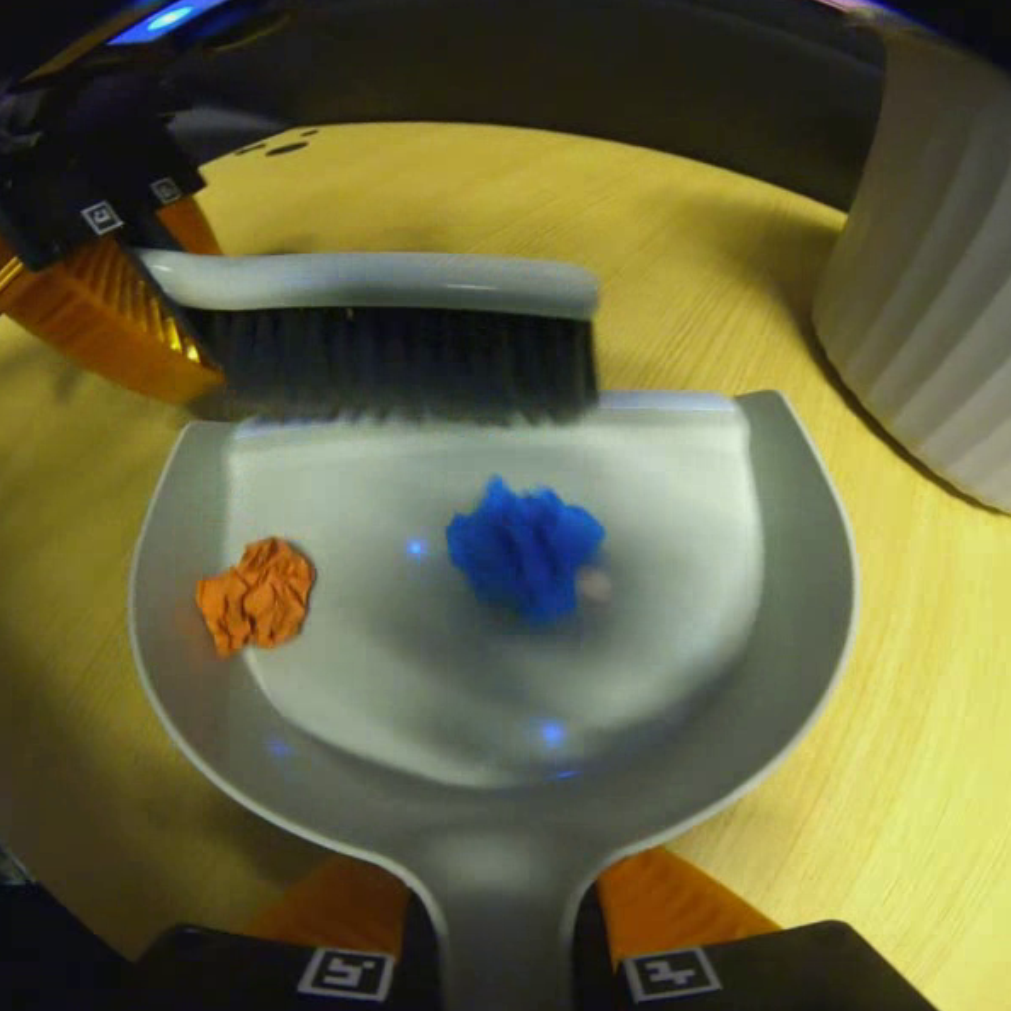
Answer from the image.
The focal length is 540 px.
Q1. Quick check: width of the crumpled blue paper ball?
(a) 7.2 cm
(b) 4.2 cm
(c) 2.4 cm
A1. b

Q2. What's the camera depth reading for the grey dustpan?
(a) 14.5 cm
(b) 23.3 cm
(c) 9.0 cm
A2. a

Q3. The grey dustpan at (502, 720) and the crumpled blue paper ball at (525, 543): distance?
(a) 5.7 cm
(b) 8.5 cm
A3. a

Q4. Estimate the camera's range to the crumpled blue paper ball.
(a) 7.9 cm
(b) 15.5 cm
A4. b

